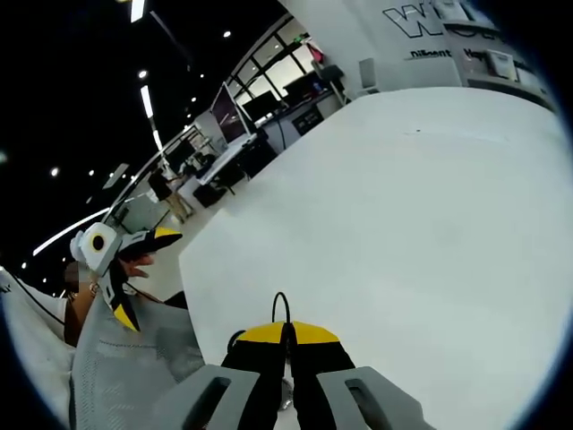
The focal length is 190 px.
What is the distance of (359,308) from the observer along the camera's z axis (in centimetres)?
15.9

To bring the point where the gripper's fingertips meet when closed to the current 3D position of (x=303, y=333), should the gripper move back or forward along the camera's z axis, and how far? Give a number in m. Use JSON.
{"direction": "back", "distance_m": 0.040}

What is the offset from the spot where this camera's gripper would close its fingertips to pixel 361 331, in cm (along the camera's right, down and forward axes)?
(6.0, 3.0, 1.7)

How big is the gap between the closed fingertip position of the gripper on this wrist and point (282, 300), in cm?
9.3

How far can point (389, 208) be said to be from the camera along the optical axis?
22.1cm

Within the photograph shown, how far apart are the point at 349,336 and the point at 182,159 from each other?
3584 millimetres

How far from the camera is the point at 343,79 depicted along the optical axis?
5.295ft

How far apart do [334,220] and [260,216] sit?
0.18 meters

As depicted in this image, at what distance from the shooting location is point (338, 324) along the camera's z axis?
0.16 meters

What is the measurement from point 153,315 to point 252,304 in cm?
20.1

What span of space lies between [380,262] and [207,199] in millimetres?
3743

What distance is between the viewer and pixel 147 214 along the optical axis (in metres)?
4.31

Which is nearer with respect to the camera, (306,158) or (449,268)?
(449,268)

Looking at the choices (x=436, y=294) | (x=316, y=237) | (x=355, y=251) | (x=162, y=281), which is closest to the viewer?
(x=436, y=294)

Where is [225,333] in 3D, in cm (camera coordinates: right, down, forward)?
(-8.7, 14.3, 22.0)

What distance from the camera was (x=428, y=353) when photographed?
0.307ft

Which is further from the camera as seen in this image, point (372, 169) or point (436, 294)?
point (372, 169)

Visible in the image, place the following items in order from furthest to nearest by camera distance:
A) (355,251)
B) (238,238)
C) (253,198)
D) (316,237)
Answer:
(253,198) > (238,238) > (316,237) > (355,251)

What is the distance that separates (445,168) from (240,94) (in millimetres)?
4691

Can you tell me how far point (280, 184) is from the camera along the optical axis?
0.46 meters

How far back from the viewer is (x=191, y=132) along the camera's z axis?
14.213ft

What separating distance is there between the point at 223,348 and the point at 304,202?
10.69 inches

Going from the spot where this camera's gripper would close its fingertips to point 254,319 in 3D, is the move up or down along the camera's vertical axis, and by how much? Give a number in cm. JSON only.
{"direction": "down", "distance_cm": 5.2}

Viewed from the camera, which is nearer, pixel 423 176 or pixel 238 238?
pixel 423 176

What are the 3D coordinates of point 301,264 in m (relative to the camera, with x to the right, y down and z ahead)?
(0.016, 0.046, 0.240)

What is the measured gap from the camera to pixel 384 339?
0.12 m

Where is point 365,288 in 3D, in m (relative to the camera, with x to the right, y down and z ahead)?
(0.076, 0.059, 0.170)
